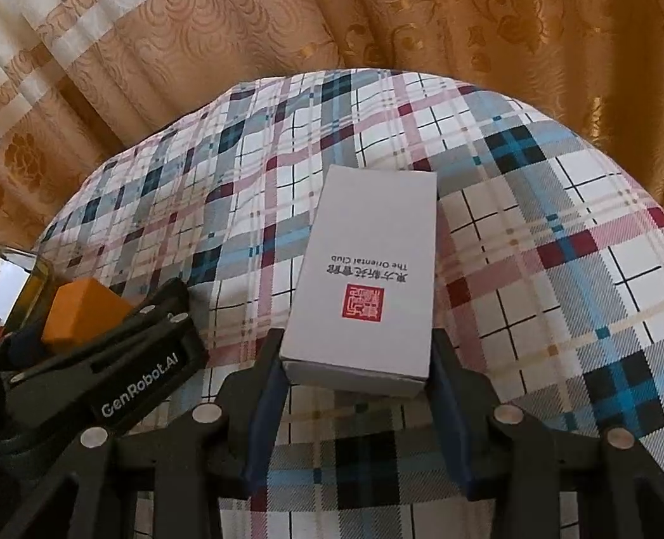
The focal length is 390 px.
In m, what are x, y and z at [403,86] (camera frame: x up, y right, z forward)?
(0.104, 0.040, 0.202)

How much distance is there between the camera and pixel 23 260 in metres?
0.270

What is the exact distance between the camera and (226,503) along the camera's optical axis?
0.406 ft

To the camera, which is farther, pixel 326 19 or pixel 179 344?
pixel 326 19

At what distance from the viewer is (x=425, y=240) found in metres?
0.120

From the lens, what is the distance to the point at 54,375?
99 mm

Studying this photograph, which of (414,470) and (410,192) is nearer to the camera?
(414,470)

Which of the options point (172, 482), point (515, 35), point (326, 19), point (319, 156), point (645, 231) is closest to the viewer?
point (172, 482)

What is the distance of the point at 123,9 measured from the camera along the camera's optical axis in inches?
10.24

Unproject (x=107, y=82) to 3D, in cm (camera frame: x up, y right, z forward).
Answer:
(19.7, -25.0, 33.8)

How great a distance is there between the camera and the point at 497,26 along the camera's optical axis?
348 millimetres

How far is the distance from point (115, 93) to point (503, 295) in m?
0.426

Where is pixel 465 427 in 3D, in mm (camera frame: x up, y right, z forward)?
(-34, 28, 75)

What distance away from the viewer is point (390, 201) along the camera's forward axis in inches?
5.12

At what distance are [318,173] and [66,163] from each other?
49.4cm

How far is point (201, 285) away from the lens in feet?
0.634

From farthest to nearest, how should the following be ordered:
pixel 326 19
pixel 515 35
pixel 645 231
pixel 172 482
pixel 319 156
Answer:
pixel 515 35 → pixel 326 19 → pixel 319 156 → pixel 645 231 → pixel 172 482

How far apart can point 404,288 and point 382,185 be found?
42 millimetres

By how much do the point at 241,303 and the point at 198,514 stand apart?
124 millimetres

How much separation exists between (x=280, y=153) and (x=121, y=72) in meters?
0.257

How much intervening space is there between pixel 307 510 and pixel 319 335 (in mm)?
62

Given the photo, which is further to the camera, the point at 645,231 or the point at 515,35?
the point at 515,35

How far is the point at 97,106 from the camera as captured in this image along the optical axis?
1.197 ft
